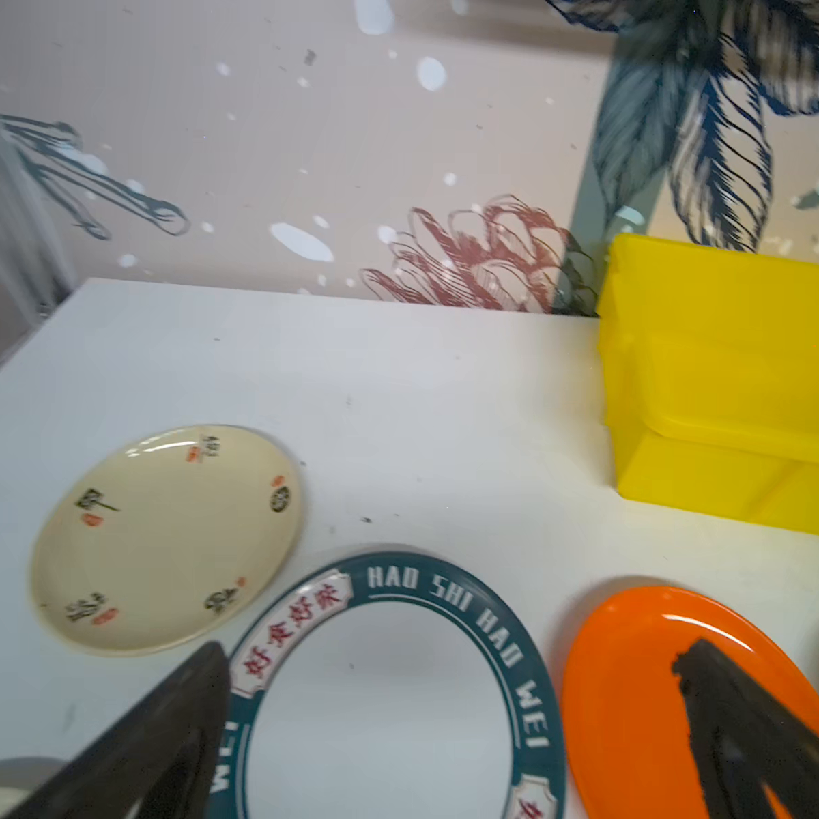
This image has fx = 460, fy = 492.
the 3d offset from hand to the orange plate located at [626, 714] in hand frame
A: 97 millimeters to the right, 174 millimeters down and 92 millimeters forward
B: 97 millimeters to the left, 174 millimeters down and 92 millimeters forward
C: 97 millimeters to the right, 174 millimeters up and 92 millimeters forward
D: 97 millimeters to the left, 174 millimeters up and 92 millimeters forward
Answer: A: 97 millimeters to the right, 174 millimeters down and 92 millimeters forward
